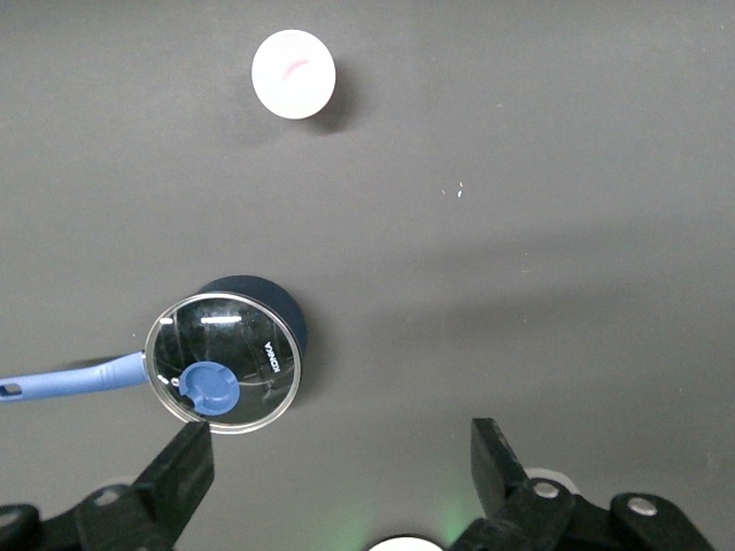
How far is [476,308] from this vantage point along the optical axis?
55.4 centimetres

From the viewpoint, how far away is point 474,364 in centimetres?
57.6

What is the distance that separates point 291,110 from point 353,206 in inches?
5.43

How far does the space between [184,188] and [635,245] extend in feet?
1.767

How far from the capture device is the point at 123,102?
48.3 cm

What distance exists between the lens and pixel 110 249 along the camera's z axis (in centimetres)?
53.0

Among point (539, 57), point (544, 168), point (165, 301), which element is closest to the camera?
point (539, 57)

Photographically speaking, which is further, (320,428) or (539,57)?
(320,428)

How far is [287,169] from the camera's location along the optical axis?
19.93 inches

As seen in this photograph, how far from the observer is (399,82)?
1.577ft

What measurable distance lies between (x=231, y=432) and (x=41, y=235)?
32.6cm

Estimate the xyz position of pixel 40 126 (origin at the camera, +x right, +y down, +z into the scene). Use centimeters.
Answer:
(-36.7, -17.1, 49.0)

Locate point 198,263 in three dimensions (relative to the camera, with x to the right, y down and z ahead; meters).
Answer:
(-0.209, -0.020, 0.535)

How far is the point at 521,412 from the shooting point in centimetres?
59.5

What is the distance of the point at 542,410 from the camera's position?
59.4cm

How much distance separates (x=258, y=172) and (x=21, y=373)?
0.417 metres

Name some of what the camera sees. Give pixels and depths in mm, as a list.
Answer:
- blue handle [68,381]: 508 mm
- cup [295,74]: 414 mm

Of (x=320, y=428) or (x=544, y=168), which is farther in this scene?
(x=320, y=428)
